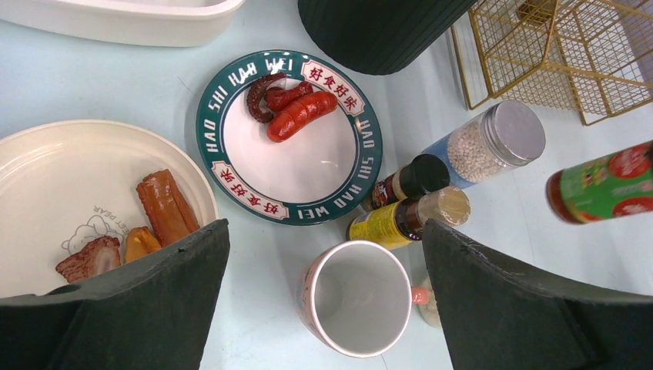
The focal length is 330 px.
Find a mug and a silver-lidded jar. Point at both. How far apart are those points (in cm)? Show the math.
Mug: pixel (354, 296), depth ≈ 30.8 cm
Silver-lidded jar: pixel (497, 142), depth ≈ 27.3 cm
Offset in the image plane ≈ 18.0 cm
Depth offset = 30.8 − 27.3 = 3.5 cm
Total distance = √(offset in the image plane² + depth offset²) = √(18.0² + 3.5²) = 18.3 cm
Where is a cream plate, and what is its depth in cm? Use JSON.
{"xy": [75, 163], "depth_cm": 28.5}
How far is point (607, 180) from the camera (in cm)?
26.1
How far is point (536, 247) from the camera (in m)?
0.447
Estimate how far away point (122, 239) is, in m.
0.283
